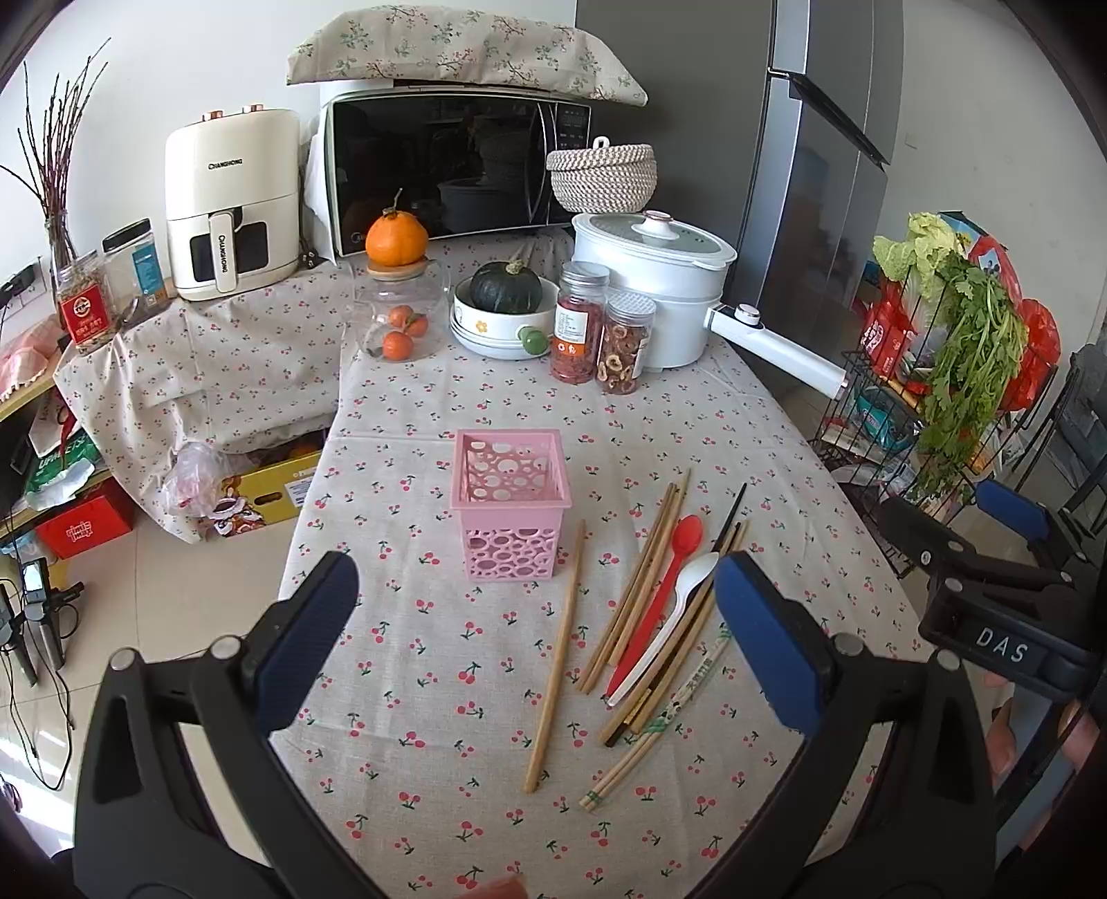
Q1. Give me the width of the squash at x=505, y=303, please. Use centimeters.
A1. 9.8 cm

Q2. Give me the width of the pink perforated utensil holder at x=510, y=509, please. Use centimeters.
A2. 7.6 cm

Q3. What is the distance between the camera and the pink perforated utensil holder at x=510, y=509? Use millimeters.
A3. 263 mm

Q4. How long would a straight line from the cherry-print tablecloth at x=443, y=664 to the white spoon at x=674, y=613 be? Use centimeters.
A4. 17.9 cm

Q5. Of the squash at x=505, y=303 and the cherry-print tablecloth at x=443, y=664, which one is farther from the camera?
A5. the squash

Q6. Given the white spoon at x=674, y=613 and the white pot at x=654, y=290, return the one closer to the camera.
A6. the white spoon

